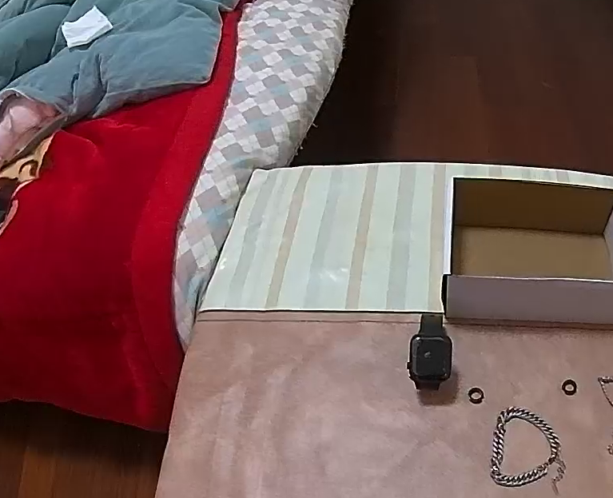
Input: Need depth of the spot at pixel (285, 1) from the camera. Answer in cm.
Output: Roughly 92.5 cm.
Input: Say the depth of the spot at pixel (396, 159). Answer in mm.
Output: Roughly 1257 mm.
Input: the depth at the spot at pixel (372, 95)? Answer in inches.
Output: Roughly 58.1 in.
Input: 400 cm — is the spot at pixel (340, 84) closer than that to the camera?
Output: Yes.
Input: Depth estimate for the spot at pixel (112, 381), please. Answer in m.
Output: Roughly 0.618 m.
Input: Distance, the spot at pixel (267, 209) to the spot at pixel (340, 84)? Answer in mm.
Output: Roughly 1096 mm.
